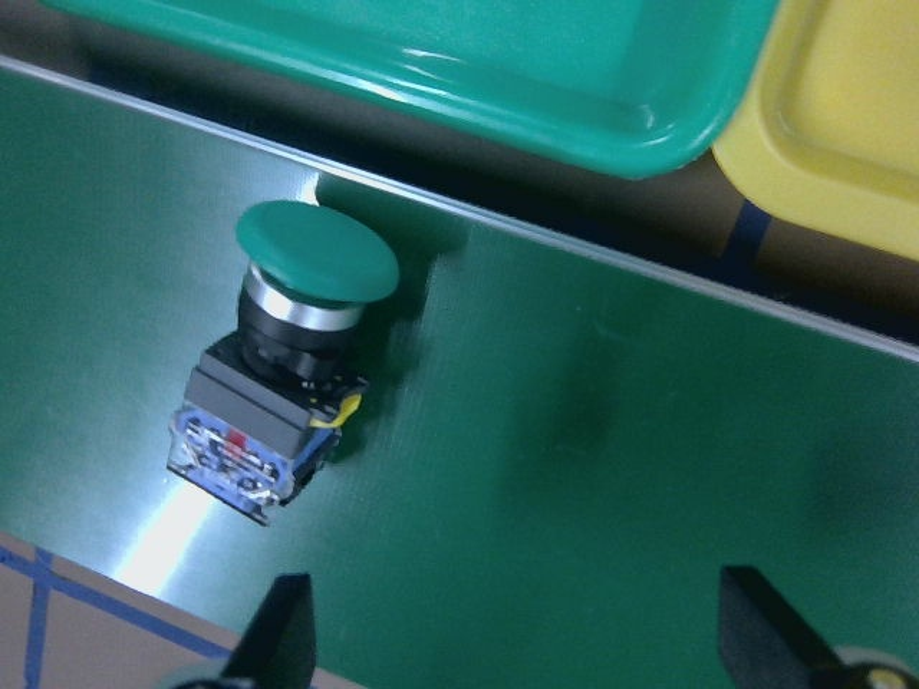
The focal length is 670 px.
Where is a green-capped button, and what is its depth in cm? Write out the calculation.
Location: (313, 250)
Edges: (238, 233), (398, 271)
Apparent size = √((398 − 238)² + (271 − 233)²) = 164 px
Actual size ≈ 3.8 cm
Depth = focal length × actual size ÷ apparent size = 670 × 3.8 ÷ 164 = 15.5 cm
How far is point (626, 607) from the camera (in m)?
0.185
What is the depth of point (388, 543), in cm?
19.7
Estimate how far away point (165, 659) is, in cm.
32.5
